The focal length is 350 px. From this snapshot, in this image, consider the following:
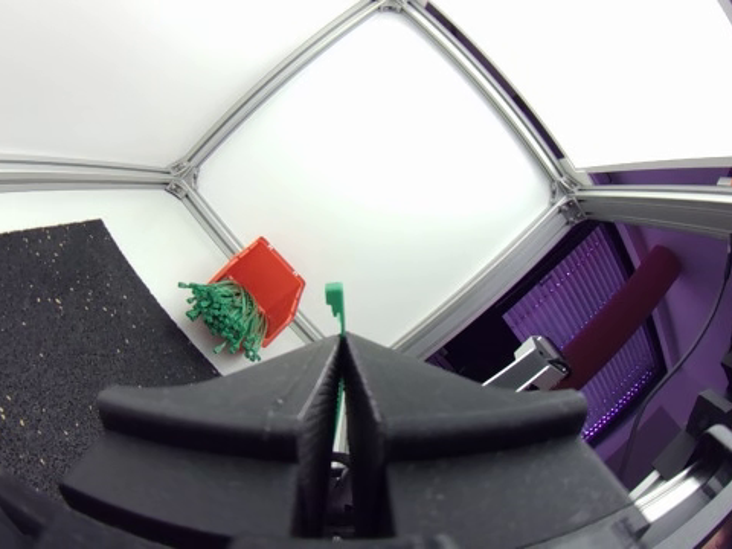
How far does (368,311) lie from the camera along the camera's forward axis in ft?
2.861

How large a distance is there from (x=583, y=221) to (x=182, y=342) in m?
2.895

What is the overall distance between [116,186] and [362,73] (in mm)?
618

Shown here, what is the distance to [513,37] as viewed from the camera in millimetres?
532

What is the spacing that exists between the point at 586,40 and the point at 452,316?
0.678 meters

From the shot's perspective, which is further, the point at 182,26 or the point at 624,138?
the point at 624,138

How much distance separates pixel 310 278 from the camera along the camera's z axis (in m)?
0.855

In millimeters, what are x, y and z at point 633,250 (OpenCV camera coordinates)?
(2382, -152, 2387)

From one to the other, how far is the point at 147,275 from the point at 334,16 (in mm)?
724

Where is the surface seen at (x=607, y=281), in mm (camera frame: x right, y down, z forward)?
(2223, 107, 2615)

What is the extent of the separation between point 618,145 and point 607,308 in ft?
7.285

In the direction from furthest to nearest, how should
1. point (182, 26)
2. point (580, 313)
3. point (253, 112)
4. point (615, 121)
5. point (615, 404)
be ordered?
1. point (615, 404)
2. point (580, 313)
3. point (253, 112)
4. point (615, 121)
5. point (182, 26)

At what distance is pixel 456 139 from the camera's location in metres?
0.777

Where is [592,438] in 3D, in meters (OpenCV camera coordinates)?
(2.562, 1.880, 2.957)

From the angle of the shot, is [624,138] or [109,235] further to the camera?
[624,138]

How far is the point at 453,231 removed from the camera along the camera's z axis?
827 mm

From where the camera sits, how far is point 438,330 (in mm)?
845

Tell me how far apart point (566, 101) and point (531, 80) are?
0.095 meters

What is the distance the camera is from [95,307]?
0.335m

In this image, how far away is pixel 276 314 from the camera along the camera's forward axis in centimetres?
64.7

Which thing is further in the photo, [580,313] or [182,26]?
[580,313]

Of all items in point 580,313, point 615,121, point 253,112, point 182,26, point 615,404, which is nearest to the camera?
point 182,26

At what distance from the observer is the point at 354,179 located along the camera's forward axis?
80.0 centimetres
